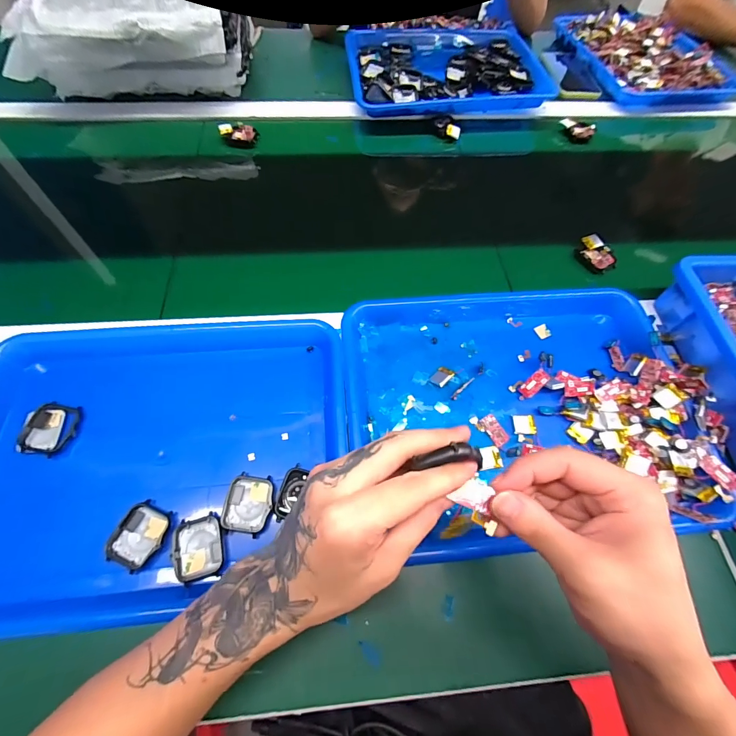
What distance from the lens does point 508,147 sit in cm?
63.8

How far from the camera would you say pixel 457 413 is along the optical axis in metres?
0.355

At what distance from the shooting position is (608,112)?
0.653m

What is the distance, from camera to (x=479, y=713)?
1.151ft

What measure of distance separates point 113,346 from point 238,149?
0.362 m

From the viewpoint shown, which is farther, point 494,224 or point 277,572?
point 494,224

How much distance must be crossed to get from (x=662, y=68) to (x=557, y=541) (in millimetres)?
874

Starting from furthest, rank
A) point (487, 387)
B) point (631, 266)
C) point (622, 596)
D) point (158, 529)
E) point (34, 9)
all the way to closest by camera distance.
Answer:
point (631, 266), point (34, 9), point (487, 387), point (158, 529), point (622, 596)

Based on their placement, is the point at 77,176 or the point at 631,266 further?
the point at 631,266

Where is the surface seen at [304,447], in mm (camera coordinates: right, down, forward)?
(-59, 74, 335)

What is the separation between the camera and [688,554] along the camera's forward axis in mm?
339

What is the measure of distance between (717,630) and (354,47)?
0.903m

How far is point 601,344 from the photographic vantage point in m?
0.397

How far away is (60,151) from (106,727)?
798 mm

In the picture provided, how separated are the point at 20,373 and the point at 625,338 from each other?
0.616m

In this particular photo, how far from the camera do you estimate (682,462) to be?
1.083 feet

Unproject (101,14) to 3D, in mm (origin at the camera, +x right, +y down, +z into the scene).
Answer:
(-357, -473, 482)

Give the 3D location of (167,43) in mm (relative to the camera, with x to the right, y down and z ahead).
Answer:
(-280, -453, 504)

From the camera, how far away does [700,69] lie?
60.7 cm

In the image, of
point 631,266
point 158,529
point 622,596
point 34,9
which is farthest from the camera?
point 631,266

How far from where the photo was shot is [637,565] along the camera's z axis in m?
0.177

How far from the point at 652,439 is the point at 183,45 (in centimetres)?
75.8
